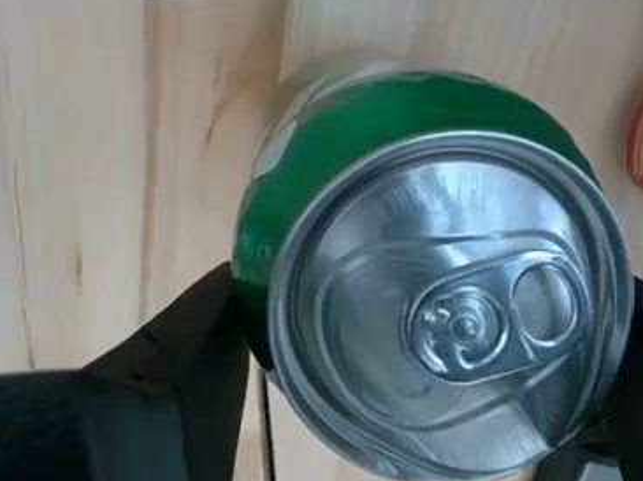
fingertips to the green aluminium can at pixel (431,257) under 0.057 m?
yes
